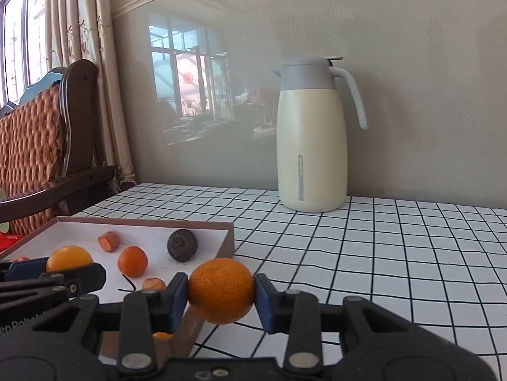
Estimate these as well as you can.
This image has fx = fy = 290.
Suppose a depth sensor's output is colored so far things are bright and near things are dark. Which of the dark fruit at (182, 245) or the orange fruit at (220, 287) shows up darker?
the orange fruit
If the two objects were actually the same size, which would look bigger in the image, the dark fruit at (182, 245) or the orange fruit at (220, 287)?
the orange fruit
